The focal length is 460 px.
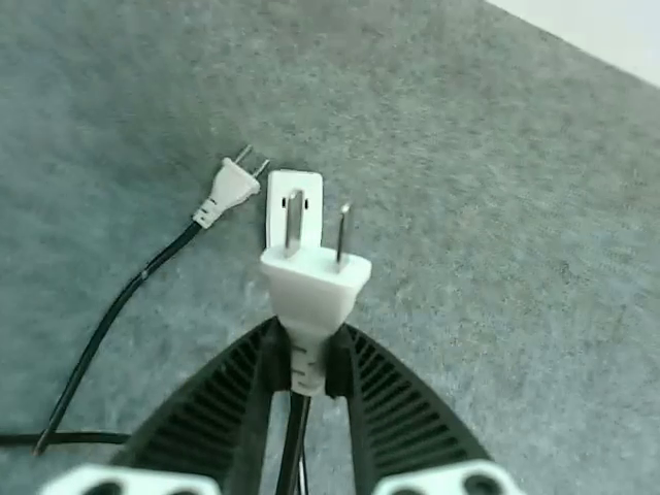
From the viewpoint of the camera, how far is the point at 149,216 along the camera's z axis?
25.3 cm

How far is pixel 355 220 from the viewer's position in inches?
10.68

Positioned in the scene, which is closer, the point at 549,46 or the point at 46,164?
the point at 46,164

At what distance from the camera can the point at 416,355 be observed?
0.255m

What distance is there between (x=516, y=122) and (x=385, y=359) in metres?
0.249

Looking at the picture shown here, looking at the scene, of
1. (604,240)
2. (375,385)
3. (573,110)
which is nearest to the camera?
(375,385)

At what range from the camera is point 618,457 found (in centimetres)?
25.7

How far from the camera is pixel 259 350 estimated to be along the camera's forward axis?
0.110m

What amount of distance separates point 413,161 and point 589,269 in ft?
0.414

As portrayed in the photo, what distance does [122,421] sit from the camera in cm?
22.5

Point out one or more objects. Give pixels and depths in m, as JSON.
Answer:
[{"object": "held plug", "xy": [312, 278], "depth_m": 0.102}]

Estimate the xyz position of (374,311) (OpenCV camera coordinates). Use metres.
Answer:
(0.018, 0.035, 0.258)

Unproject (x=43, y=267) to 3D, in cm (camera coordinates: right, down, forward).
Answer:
(-15.2, 1.0, 23.8)

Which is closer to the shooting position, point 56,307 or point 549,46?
point 56,307

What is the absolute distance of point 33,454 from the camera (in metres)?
0.215

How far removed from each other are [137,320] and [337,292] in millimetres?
173

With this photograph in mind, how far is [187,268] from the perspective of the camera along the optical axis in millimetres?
249

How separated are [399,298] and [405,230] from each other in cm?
4.1
